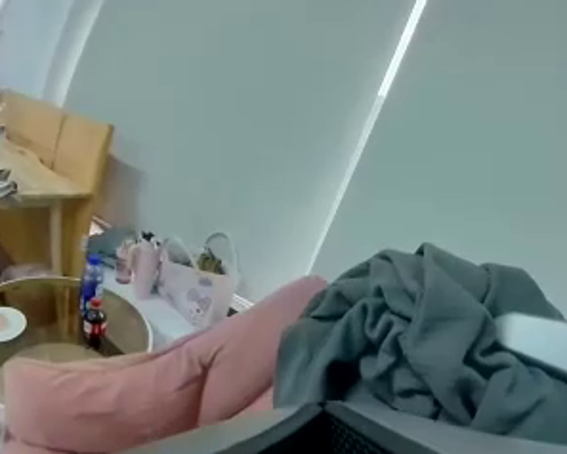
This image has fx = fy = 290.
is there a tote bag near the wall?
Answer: Yes, a light tote bag with a cartoon print is by the wall.
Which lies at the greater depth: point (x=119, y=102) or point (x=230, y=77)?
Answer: That would be point (x=119, y=102).
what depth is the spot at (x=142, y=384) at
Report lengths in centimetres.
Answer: Around 48.7 cm.
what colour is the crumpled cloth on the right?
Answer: dark grey-green
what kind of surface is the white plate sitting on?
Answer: a round glass-topped table
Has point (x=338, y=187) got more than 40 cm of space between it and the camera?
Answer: yes
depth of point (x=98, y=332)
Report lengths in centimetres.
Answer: Looks like 66.6 cm.
